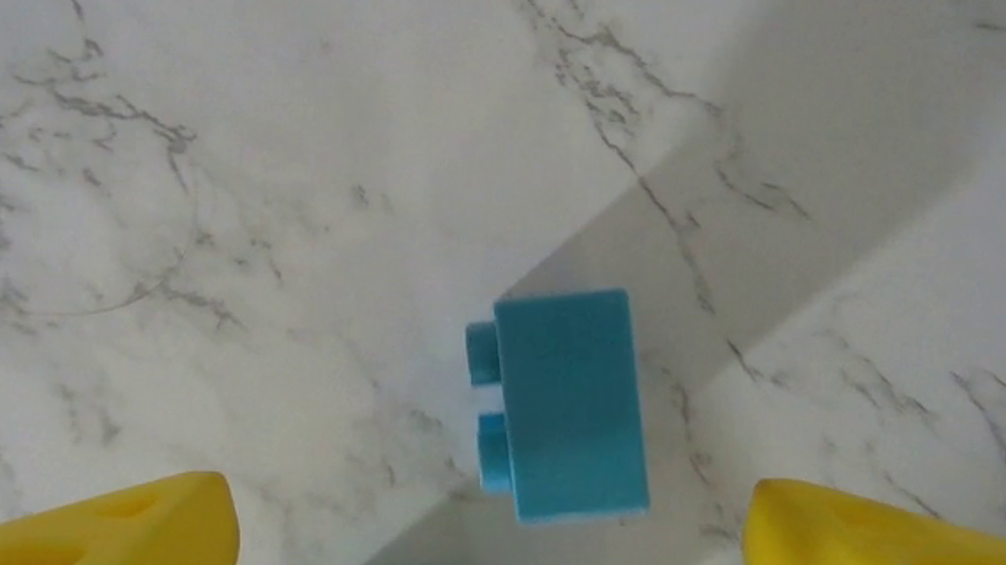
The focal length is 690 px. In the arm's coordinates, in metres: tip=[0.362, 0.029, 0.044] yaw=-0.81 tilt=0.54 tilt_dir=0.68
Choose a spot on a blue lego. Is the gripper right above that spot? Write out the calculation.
Blue lego: at (565, 449)
Going straight down, the gripper lands at: (488, 501)
Offset right in the picture ≈ 0.011 m
Offset up in the picture ≈ 0.009 m
Picture right, in the arm's axes = (cos(yaw), sin(yaw)) = (cos(-0.81), sin(-0.81)) = (0.689, -0.724)
Picture up, in the arm's axes = (-sin(yaw), cos(yaw)) = (0.724, 0.689)
Move = offset right × picture right + offset up × picture up = 0.011 × (0.689, -0.724) + 0.009 × (0.724, 0.689) = (0.014, -0.002) m
Target = tip + move = (0.362, 0.029) + (0.014, -0.002) = (0.376, 0.027) m
Length of the move = √(0.014² + (-0.002)²) = 0.014 m
Lined up (within 0.02 m)? 0.014 < 0.02, so yes
